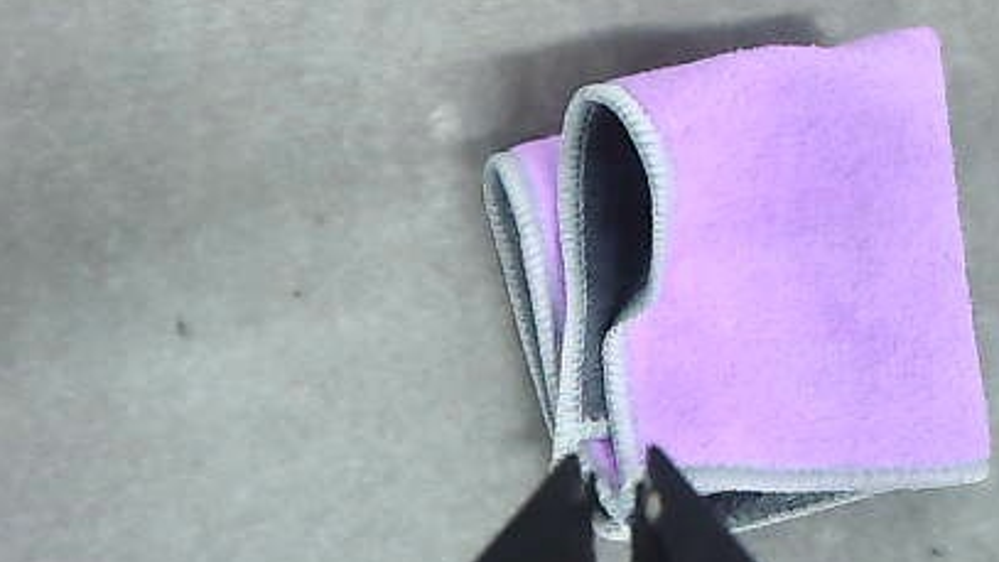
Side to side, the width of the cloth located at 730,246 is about 133 millimetres.
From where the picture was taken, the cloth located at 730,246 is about 306 millimetres away.
